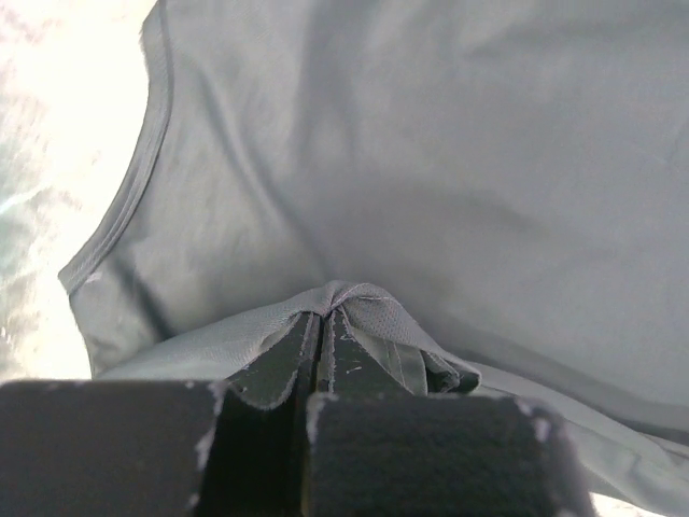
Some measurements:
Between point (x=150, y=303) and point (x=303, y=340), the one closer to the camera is point (x=303, y=340).
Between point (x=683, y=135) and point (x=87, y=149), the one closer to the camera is point (x=87, y=149).
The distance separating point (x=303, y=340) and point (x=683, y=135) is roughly 0.310 m.
